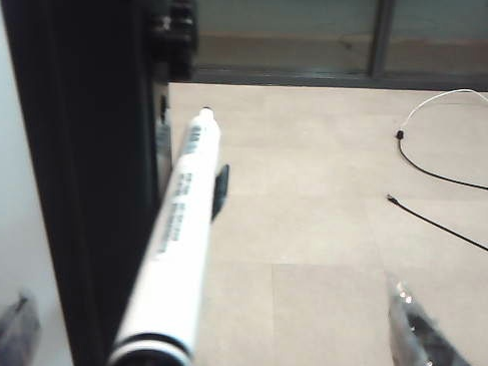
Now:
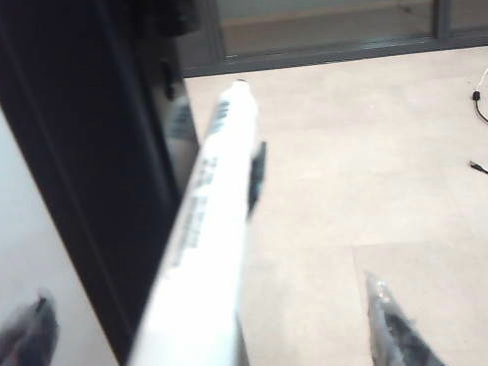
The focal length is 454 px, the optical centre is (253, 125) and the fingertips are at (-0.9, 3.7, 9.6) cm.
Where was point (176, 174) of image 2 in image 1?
[159, 183]
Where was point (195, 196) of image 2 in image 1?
[175, 202]
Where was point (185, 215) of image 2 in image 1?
[167, 216]
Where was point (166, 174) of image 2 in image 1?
[153, 183]
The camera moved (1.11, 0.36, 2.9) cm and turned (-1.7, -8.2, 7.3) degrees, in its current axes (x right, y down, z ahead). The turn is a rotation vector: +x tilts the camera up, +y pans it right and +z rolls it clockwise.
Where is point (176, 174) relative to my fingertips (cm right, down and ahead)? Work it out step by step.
Same point in image 1: (159, 183)
Lens distortion: small
Without the rotation = (159, 183) rotated by (1.7, 8.2, -7.3) degrees = (232, 176)
Disparity in x = 232 - 176 = 56 px
Pixels from centre = 232 - 253 = -21 px
Depth = (focal length · move right - pixels from centre · move ahead) / disparity = (454 · 1.11 - (-21) · 2.9) / 56 = (503.94 - (-60.9)) / 56 = 564.84 / 56 = 10.1 cm
Right of the camera = (x - centre x) · depth / focal length = (176 - 253) · 10.1 / 454 = -1.7 cm
Down from the camera = (y - centre y) · depth / focal length = (174 - 125) · 10.1 / 454 = 1.1 cm
From the fingertips = (right, down, depth) - fingertips = (-1.7, 1.1, 10.1) - (-0.9, 3.7, 9.6) = (-0.8, -2.6, 0.5) cm
Between the fingers? no
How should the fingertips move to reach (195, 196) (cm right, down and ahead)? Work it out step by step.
Same point in image 1: (175, 202)
Lens distortion: small
Without the rotation = (175, 202) rotated by (1.7, 8.2, -7.3) degrees = (250, 192)
Disparity in x = 250 - 195 = 55 px
Pixels from centre = 250 - 253 = -3 px
Depth = (focal length · move right - pixels from centre · move ahead) / disparity = (454 · 1.11 - (-3) · 2.9) / 55 = (503.94 - (-8.7)) / 55 = 512.64 / 55 = 9.3 cm
Right of the camera = (x - centre x) · depth / focal length = (195 - 253) · 9.3 / 454 = -1.2 cm
Down from the camera = (y - centre y) · depth / focal length = (196 - 125) · 9.3 / 454 = 1.5 cm
From the fingertips = (right, down, depth) - fingertips = (-1.2, 1.5, 9.3) - (-0.9, 3.7, 9.6) = (-0.3, -2.2, -0.3) cm
Between the fingers? no
